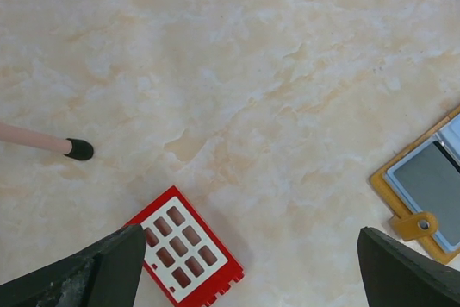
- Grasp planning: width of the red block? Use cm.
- ~6.2 cm
